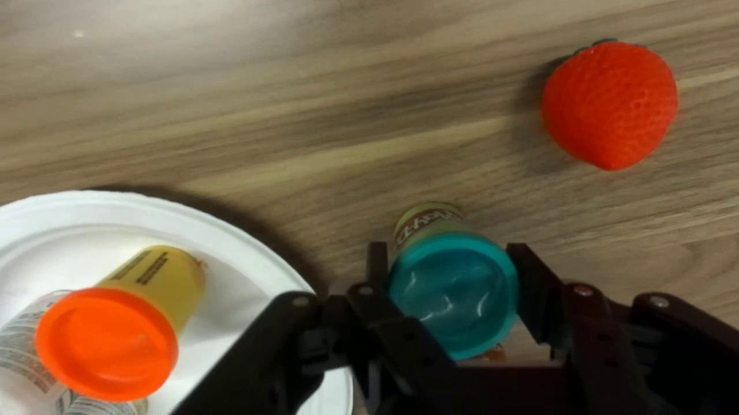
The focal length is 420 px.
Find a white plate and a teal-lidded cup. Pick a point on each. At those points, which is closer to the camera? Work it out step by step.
White plate: pixel (236, 259), depth ≈ 19.3 cm
Teal-lidded cup: pixel (454, 291), depth ≈ 15.9 cm
Depths: 15.9 < 19.3
Closer: teal-lidded cup
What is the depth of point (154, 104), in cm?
18.4
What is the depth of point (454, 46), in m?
0.174
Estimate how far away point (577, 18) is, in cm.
16.9
